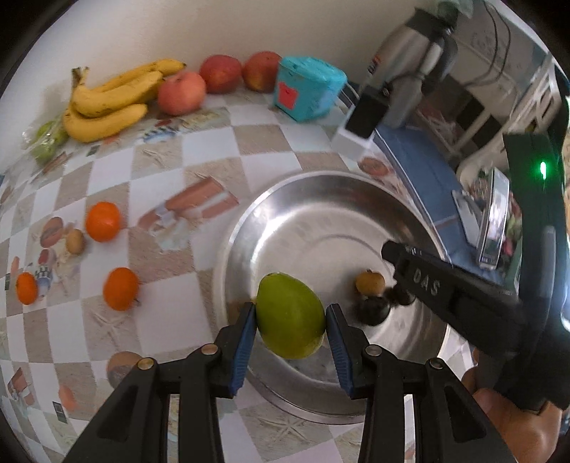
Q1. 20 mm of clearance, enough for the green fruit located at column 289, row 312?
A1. no

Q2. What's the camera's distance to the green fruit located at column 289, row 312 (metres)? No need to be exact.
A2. 0.10 m

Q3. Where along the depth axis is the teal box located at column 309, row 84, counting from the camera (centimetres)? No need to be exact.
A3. 22 cm

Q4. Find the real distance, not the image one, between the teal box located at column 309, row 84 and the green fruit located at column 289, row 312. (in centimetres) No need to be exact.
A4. 27 cm

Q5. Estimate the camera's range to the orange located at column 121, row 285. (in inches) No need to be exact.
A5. 5 in

